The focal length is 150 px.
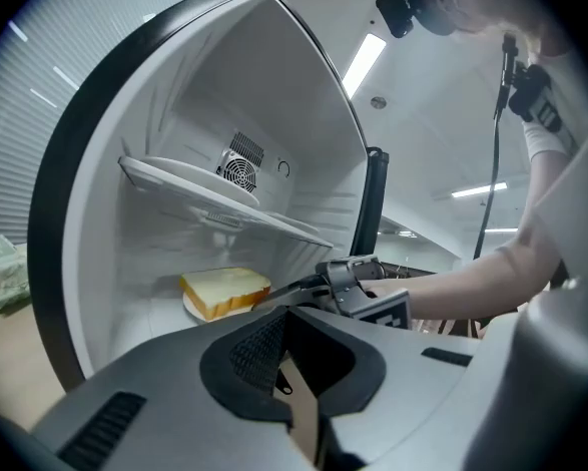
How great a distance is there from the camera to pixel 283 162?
407mm

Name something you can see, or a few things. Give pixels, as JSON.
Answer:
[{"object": "bread slice", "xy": [224, 293]}]

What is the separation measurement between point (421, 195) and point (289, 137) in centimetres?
435.5

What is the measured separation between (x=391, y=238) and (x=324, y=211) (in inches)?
196.04

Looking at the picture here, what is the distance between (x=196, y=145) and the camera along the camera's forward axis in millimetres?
224

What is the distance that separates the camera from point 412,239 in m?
4.18

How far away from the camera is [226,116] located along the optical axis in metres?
0.25

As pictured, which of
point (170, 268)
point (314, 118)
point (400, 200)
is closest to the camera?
point (170, 268)

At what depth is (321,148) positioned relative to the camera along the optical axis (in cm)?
34.8

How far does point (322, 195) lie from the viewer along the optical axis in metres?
0.39

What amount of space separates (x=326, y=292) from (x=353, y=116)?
311mm

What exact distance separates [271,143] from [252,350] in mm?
418

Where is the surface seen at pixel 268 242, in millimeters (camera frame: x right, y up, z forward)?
(-70, -18, 419)

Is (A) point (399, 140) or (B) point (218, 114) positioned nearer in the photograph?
(B) point (218, 114)

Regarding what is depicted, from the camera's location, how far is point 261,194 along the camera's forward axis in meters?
0.37

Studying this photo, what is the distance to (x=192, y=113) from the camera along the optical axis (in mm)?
198

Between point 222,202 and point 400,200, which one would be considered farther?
point 400,200

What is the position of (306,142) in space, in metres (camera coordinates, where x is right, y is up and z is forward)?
(0.032, 0.230, 0.342)
